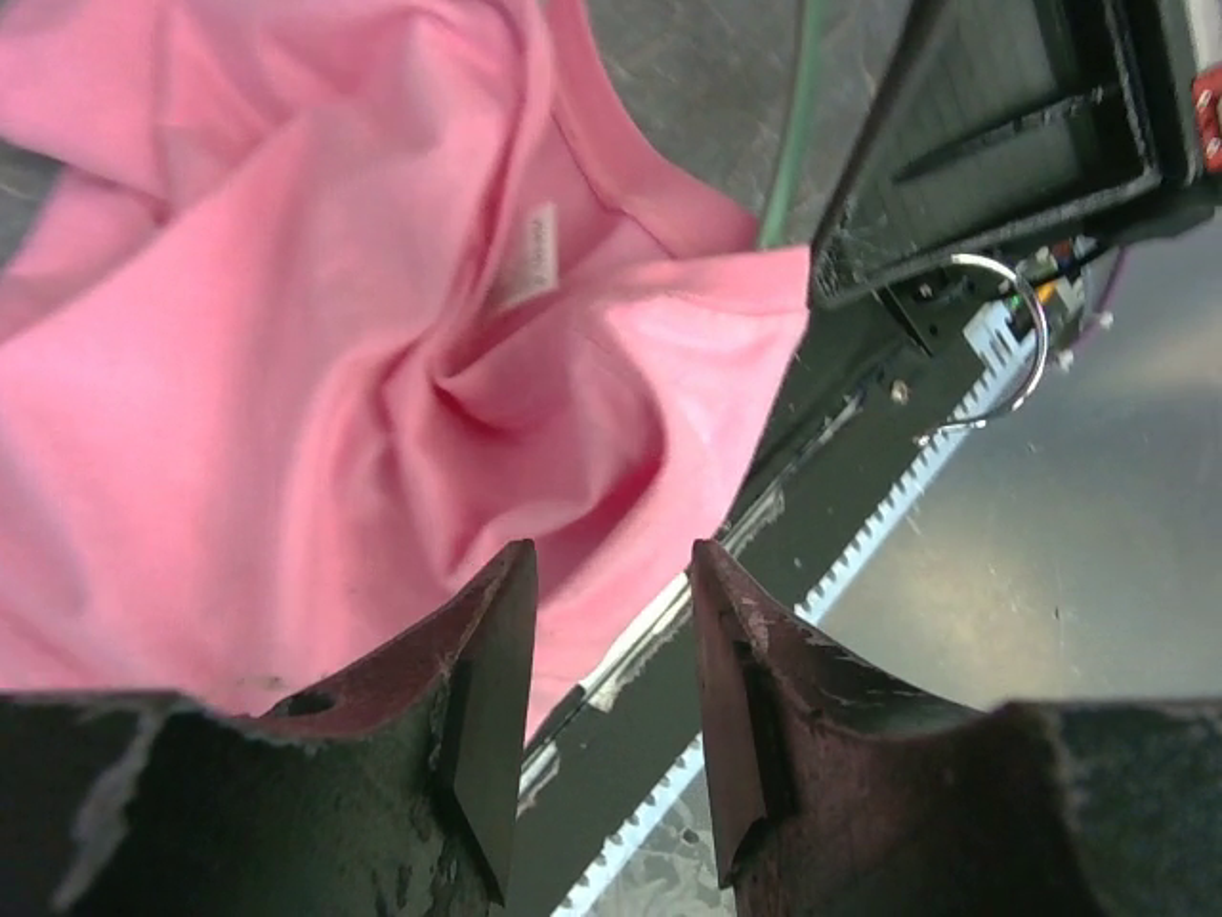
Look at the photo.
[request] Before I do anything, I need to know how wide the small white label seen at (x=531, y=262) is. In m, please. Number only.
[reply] 0.015
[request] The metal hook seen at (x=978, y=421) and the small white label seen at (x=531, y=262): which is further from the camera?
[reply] metal hook
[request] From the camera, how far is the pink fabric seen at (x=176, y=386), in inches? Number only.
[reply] 8.2
